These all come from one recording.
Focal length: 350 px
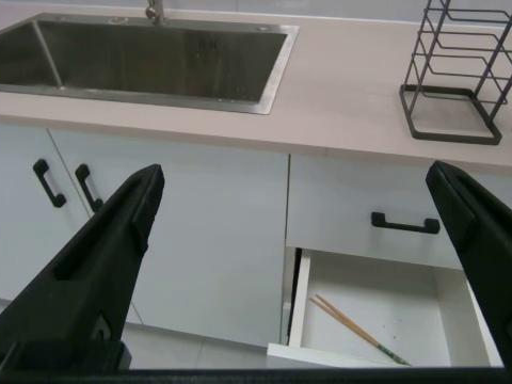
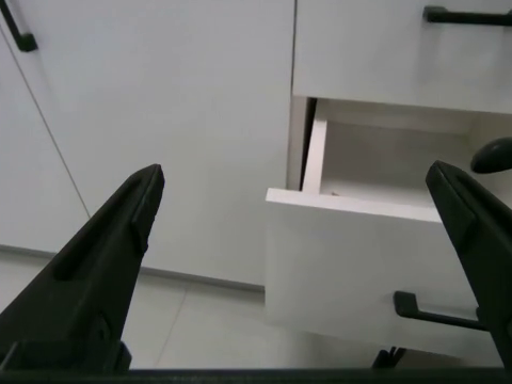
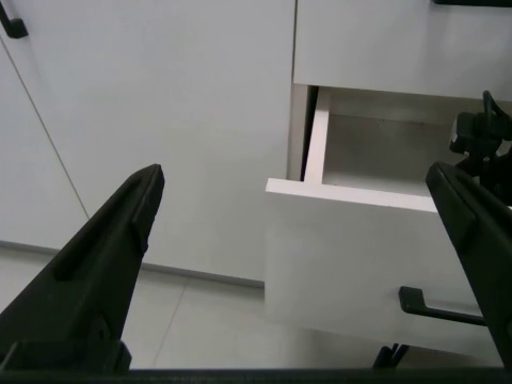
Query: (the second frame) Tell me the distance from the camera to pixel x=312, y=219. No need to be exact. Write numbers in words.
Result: Thirty centimetres
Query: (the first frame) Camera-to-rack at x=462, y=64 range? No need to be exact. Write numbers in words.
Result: Sixty-six centimetres
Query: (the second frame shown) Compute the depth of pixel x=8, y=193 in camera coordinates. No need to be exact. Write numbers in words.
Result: Sixty-seven centimetres
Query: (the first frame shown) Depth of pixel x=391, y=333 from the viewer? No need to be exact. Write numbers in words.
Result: Sixty-seven centimetres
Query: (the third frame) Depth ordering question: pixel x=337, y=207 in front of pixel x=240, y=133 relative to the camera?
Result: Yep
